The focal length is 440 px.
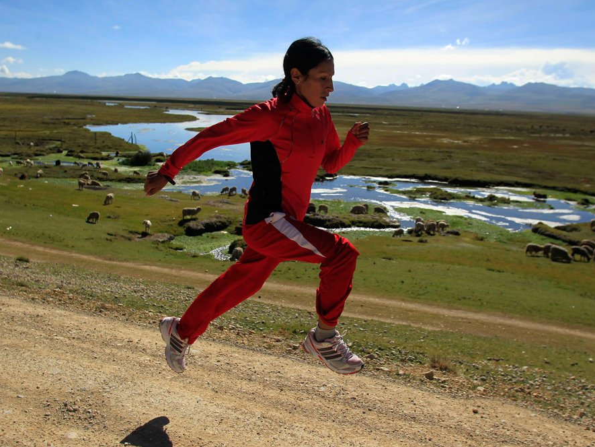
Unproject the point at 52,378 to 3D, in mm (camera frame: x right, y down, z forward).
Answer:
(-2787, 1762, 5133)

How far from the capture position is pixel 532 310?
46.0 ft

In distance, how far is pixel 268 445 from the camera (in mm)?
4409

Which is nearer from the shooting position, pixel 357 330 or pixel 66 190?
pixel 357 330

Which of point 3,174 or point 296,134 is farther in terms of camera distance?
point 3,174

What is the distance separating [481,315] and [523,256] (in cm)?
1130

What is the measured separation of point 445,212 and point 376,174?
16.3 metres

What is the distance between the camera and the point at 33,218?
21.8 meters

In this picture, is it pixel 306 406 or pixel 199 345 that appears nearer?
pixel 306 406

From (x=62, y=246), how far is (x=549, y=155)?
67.6 metres

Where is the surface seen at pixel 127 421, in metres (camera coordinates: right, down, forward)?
(-1.70, 1.98, 4.49)

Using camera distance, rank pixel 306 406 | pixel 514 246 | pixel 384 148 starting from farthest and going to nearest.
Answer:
pixel 384 148 > pixel 514 246 > pixel 306 406

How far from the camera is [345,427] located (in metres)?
4.94

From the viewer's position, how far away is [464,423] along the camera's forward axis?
5541 mm

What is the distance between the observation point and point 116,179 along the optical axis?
39.8m

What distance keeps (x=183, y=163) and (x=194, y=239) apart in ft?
71.0

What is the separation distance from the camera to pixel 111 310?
8.86 metres

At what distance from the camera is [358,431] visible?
491 cm

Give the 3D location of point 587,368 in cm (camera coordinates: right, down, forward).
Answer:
(627, 314, 943)

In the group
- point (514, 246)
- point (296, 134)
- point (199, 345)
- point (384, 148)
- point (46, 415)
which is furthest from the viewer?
point (384, 148)

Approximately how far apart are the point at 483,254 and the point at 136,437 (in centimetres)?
2132

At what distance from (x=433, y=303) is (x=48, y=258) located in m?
12.8

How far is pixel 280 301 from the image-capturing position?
1303cm
